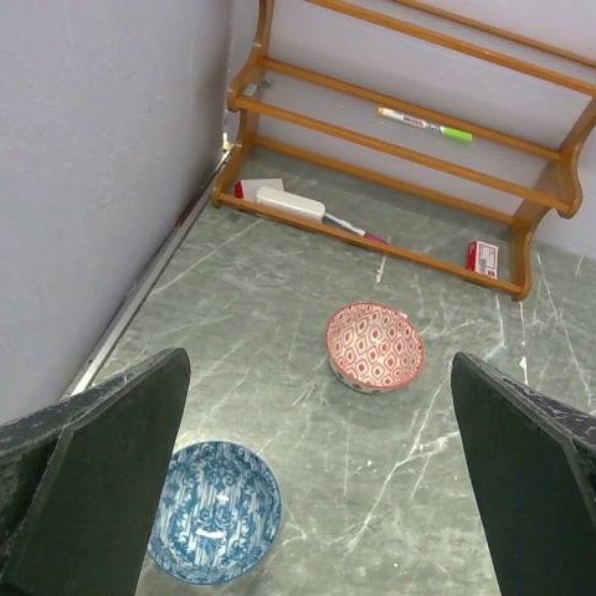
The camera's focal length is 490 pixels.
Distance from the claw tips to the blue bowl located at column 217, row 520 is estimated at 37 centimetres.
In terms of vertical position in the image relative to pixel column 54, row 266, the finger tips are further down.
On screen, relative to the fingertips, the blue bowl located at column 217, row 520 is lower.
